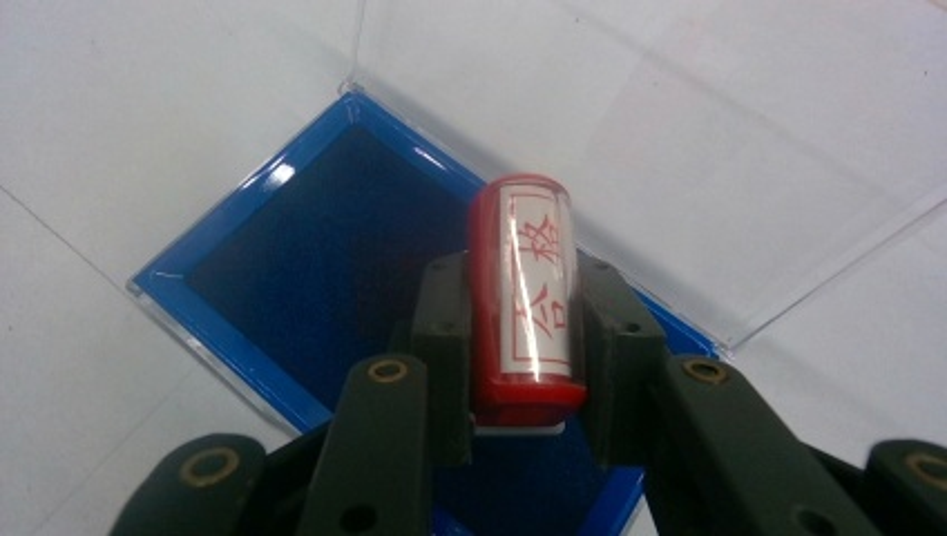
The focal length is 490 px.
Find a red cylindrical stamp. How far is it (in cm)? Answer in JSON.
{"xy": [523, 266], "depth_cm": 8.9}
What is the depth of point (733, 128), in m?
0.179
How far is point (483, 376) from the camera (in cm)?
8.1
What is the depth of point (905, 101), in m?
0.193
